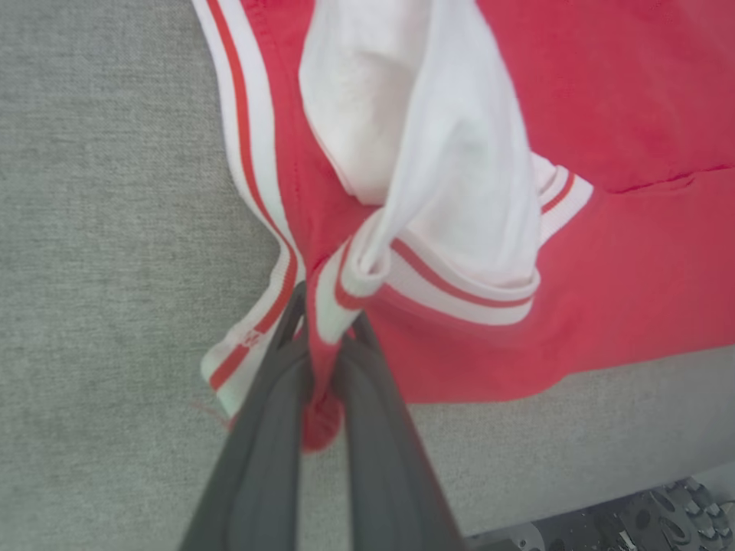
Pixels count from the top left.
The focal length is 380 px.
Question: So how far away from us is pixel column 248, row 200 in this picture? Report lengths in centimeters. Leave out the unit.
Answer: 12.7

Question: Need depth of pixel column 60, row 370 from the camera. Report lengths in centimeters. Leave out the unit.
Answer: 11.9

Question: Camera-wise, pixel column 538, row 57 or pixel column 23, row 85, which is closer?
Answer: pixel column 23, row 85

Question: Could you check which is nearer to the camera, pixel column 580, row 111 or pixel column 83, row 69?
Answer: pixel column 83, row 69

Question: Estimate depth: pixel column 86, row 80. Report lengths in centimeters. Leave out the unit.
Answer: 11.7

